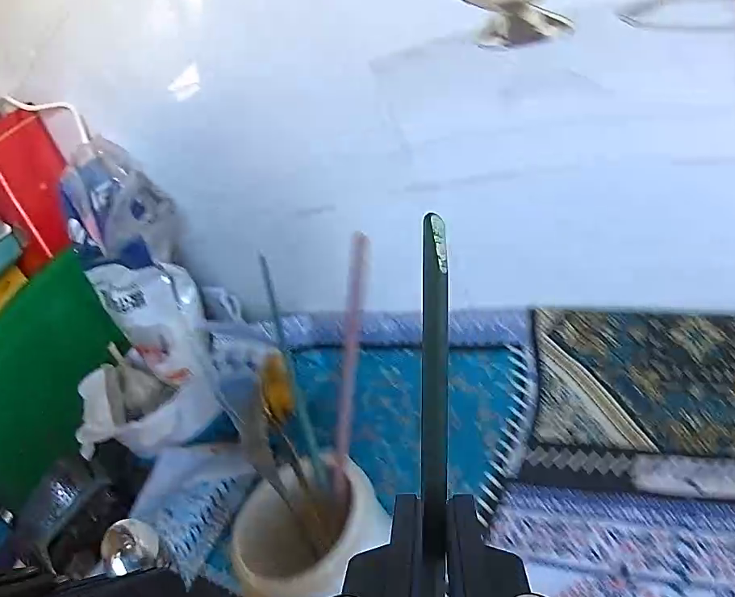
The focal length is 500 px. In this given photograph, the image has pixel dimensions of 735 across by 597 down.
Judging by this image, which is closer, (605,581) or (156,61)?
(605,581)

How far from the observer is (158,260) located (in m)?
0.387

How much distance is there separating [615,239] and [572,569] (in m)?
0.206

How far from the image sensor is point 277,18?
11.64 inches

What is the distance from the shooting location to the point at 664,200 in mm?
251

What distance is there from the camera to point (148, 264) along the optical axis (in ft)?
1.213

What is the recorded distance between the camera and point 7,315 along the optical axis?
44.6 centimetres

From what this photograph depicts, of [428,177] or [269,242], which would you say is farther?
[269,242]

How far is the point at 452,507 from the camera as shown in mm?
104

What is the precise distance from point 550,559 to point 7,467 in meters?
0.548

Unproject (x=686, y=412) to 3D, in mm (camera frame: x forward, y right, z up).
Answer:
(281, 216, -70)

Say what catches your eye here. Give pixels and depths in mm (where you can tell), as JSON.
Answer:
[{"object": "cup", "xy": [278, 559], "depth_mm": 264}, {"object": "long dark green stick", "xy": [436, 357], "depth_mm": 127}, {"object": "green box", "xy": [12, 381], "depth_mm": 442}, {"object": "red carton", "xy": [16, 172]}]

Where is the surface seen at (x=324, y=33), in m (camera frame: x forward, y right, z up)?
(0.290, -0.031, 0.173)

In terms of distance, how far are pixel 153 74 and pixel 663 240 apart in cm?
41.1

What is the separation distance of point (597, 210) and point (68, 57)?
504 mm

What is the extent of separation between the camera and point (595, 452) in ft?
0.986

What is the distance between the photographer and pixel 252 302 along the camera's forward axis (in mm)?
523

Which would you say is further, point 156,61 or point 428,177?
point 156,61
